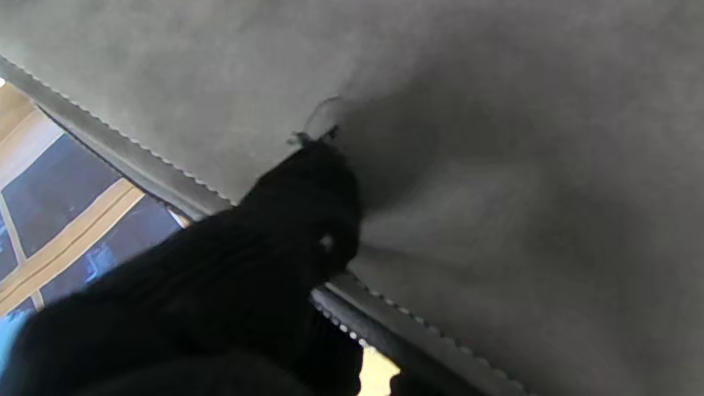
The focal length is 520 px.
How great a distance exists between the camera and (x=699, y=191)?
10.4 cm

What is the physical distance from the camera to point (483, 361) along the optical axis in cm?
9.3

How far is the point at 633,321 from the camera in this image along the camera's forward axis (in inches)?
3.69

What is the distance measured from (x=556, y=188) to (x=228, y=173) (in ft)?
0.253

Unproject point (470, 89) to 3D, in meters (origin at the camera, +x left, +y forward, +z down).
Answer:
(-0.028, 0.122, -0.025)

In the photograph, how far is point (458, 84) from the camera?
0.123m

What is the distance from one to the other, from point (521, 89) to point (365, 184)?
0.138ft

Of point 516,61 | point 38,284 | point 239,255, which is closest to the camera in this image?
point 239,255

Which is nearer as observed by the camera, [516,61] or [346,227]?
[346,227]

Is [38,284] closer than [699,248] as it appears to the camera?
No

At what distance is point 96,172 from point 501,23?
844mm

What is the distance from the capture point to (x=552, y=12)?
0.125 metres

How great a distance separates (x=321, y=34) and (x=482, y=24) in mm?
41

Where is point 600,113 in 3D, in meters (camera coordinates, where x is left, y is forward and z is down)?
(-0.055, 0.114, -0.019)

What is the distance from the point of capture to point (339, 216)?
0.298 ft

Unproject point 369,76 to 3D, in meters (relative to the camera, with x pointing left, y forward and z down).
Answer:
(-0.004, 0.130, -0.030)

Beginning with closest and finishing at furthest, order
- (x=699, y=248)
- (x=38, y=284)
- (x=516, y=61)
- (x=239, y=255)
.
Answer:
(x=239, y=255) → (x=699, y=248) → (x=516, y=61) → (x=38, y=284)

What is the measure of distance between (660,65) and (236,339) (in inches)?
4.32

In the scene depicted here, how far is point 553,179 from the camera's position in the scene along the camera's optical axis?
110 mm

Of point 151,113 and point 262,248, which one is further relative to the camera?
point 151,113

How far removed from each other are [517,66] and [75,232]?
79.8cm

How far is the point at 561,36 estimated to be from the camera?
4.81 inches

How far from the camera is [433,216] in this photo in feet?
0.364
